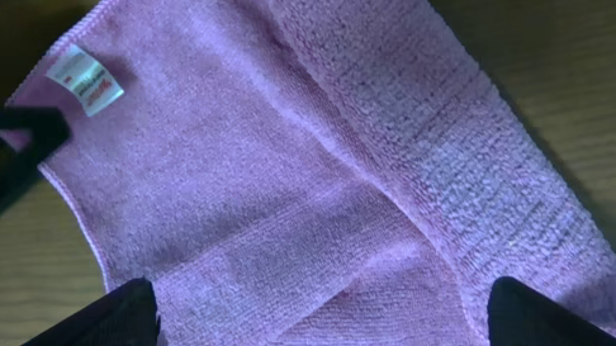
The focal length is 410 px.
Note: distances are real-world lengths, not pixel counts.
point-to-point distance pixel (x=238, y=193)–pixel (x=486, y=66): 13 cm
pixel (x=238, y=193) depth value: 20 cm
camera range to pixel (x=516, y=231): 16 cm
